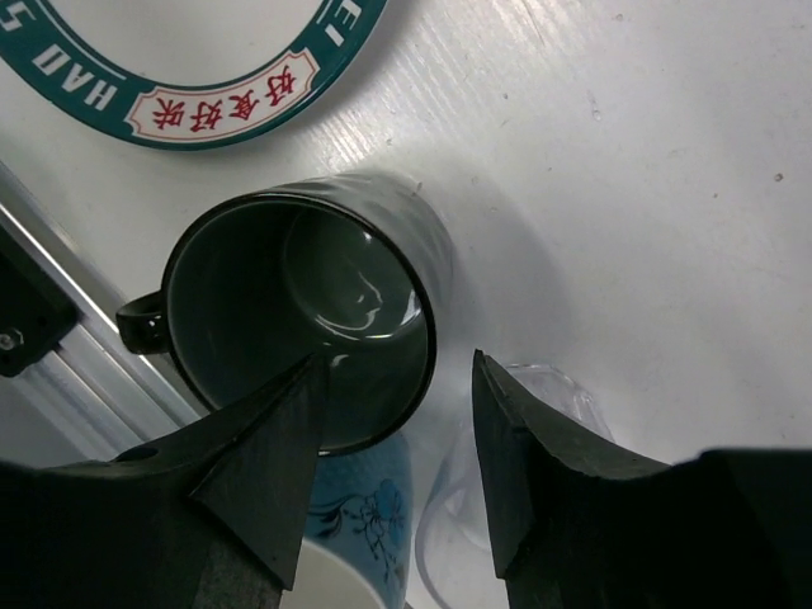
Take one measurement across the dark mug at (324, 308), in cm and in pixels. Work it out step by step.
Real size ≈ 8.4 cm
Opposite edges: (200, 218), (428, 384)
Apparent size = √((428 − 200)² + (384 − 218)²) = 282 px
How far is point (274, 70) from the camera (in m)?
0.20
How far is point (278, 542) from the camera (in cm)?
9.7
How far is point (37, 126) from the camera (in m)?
0.24
